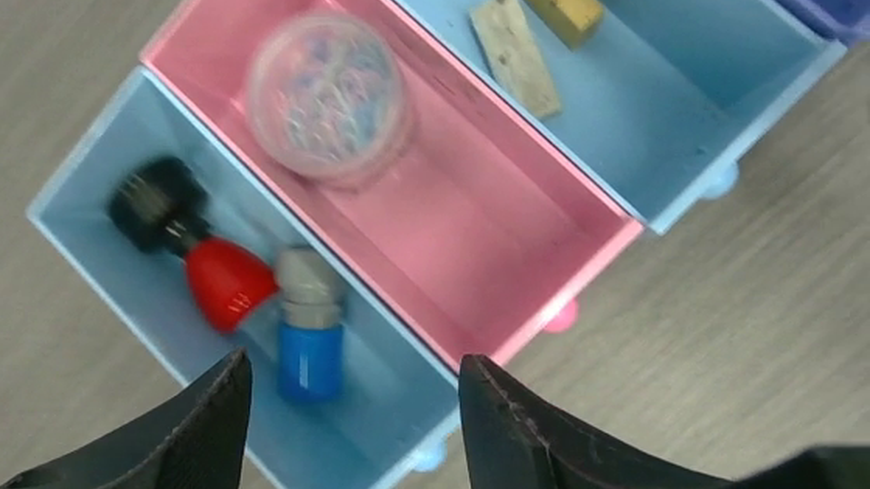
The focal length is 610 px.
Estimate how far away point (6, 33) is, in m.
0.312
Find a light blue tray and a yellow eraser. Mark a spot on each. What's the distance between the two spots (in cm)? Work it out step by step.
Light blue tray: pixel (336, 455), depth: about 25.9 cm
Yellow eraser: pixel (570, 11), depth: about 23.5 cm
Gap in the image plane: about 20.1 cm
Depth gap = 25.9 - 23.5 = 2.4 cm
Distance = sqrt(gap in the image plane^2 + depth gap^2) = sqrt(20.1^2 + 2.4^2) = 20.2 cm
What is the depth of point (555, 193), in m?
0.243
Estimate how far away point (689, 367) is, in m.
0.255
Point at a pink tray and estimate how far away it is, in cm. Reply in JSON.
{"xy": [482, 233], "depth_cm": 26.6}
